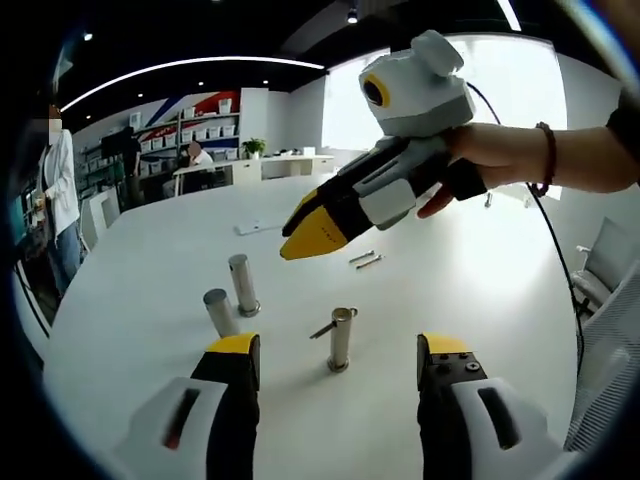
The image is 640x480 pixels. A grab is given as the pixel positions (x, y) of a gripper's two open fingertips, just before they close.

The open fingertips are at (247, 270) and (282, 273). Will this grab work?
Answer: No

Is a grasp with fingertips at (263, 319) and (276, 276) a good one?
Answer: No

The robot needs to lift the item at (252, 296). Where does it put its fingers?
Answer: [[226, 282], [262, 286]]

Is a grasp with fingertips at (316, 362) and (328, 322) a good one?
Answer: Yes

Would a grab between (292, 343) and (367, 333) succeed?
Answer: Yes

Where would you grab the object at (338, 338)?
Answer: [[323, 321], [351, 365]]

